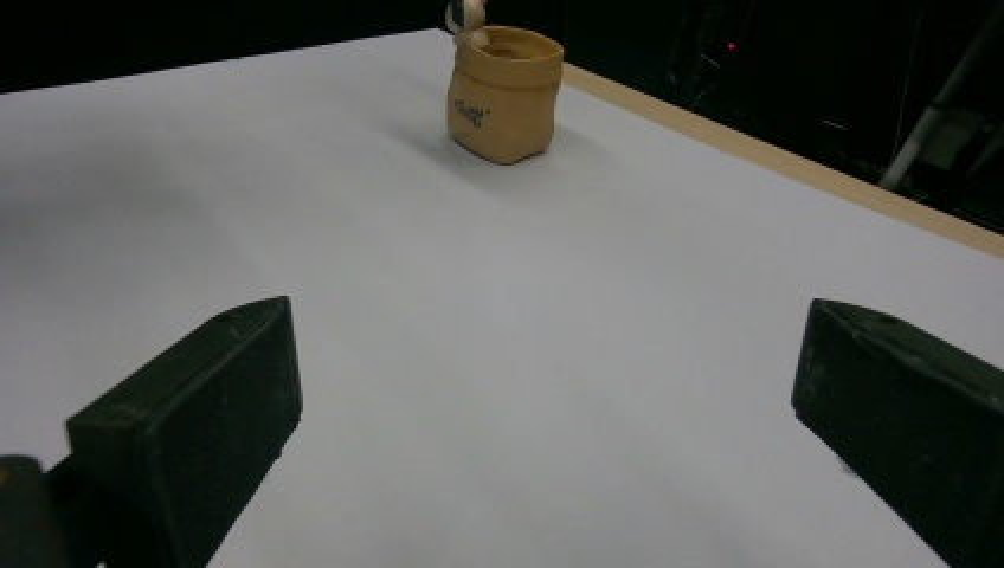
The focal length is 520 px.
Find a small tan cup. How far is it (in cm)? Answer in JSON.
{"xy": [507, 74], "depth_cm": 33.6}
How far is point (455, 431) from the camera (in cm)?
20.7
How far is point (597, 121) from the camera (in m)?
0.45
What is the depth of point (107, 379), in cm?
21.4
